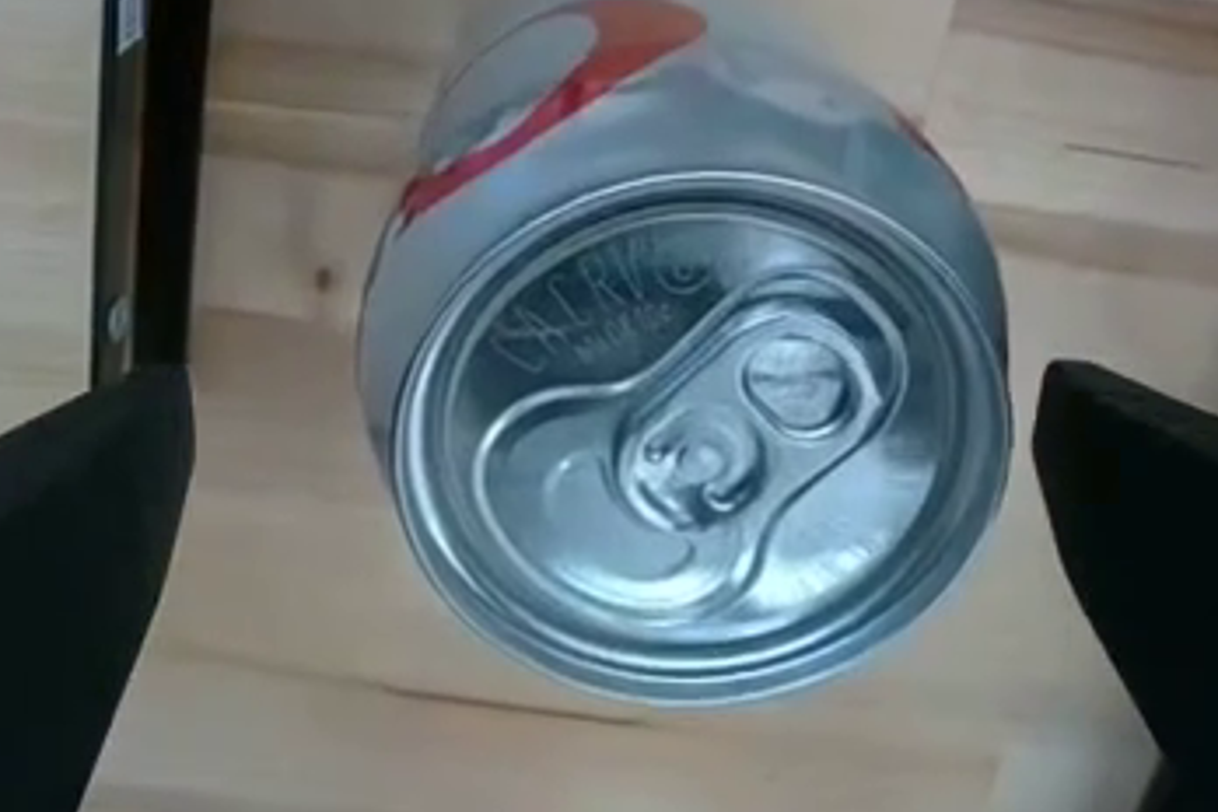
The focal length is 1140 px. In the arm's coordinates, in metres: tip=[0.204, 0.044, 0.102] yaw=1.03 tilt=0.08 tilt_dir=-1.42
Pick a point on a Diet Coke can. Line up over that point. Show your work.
Diet Coke can: pixel (691, 449)
Spot straight below the gripper: (637, 409)
Error right in the image ≈ 0.006 m
Error up in the image ≈ -0.004 m
Image right, in the arm's axes = (cos(yaw), sin(yaw)) = (cos(1.03), sin(1.03)) = (0.515, 0.857)
Image up, in the arm's axes = (-sin(yaw), cos(yaw)) = (-0.857, 0.515)
Move = error right × image right + error up × image up = 0.006 × (0.515, 0.857) + (-0.004) × (-0.857, 0.515) = (0.007, 0.003) m
New position = tip + move = (0.204, 0.044) + (0.007, 0.003) = (0.211, 0.047) m
Length of the move = √(0.007² + 0.003²) = 0.008 m
Lined up already (within 0.02 m)? 0.008 < 0.02, so yes
